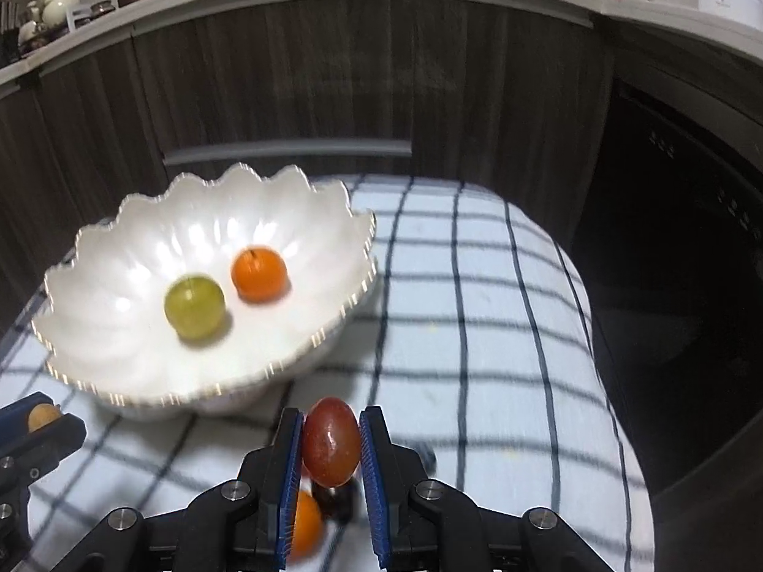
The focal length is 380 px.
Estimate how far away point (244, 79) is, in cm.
63.9
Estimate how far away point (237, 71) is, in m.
0.628
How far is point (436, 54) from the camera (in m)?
0.550
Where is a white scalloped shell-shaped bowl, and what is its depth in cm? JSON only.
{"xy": [105, 332], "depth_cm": 28.3}
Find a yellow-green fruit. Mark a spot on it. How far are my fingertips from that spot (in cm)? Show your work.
Where the fingertips would meet: at (334, 420), depth ≈ 12.9 cm
Yellow-green fruit: at (194, 301), depth ≈ 25.9 cm
Forward = object depth - fingertip depth = 25.9 - 12.9 = 13.0 cm
Right of the fingertips ≈ -9.9 cm
Down from the fingertips ≈ -4.7 cm
Total distance = √(forward² + right² + down²) = √(13.0² + (-9.9)² + (-4.7)²) = 17.0 cm
